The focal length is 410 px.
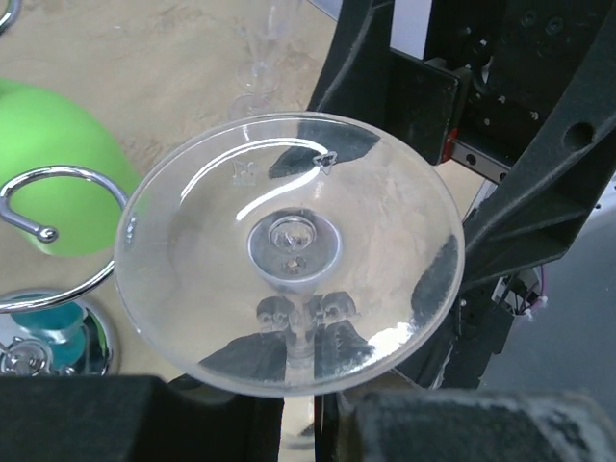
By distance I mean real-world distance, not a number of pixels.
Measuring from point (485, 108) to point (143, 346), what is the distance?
39.2 cm

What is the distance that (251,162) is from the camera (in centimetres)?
9.5

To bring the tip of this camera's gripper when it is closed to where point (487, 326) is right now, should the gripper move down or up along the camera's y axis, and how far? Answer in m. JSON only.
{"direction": "down", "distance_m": 0.097}

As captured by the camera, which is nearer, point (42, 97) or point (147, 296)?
point (147, 296)

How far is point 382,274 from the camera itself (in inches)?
3.04

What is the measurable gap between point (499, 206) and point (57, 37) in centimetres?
63.4

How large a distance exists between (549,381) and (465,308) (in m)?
0.153

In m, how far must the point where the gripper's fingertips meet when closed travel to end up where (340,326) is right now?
0.078

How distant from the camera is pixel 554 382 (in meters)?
0.527

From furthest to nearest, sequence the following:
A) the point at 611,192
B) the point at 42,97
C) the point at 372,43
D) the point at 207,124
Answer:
the point at 207,124, the point at 611,192, the point at 42,97, the point at 372,43

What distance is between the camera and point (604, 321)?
589mm

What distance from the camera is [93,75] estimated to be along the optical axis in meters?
0.553

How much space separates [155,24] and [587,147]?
2.109ft

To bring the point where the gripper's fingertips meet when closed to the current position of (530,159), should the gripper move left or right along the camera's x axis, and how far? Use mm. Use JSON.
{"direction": "right", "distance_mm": 73}

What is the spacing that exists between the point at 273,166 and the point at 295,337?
1.65 inches

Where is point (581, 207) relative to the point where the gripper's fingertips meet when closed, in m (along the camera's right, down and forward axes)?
(0.105, -0.036, 0.005)

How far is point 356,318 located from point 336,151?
0.139 ft

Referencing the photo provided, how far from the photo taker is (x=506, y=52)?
161 mm

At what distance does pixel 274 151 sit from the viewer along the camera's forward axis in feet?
0.318

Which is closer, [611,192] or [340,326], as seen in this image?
[340,326]

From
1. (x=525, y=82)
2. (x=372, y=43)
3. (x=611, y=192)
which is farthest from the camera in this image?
(x=611, y=192)

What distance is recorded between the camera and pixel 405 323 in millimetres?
69

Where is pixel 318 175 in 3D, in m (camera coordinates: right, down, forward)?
(0.002, -0.013, 0.095)

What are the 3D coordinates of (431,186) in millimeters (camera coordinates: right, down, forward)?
(27, -10, 88)

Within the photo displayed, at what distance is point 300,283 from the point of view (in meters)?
0.081

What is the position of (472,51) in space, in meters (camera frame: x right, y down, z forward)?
(0.073, -0.079, 0.179)

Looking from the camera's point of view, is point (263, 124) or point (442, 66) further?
point (442, 66)
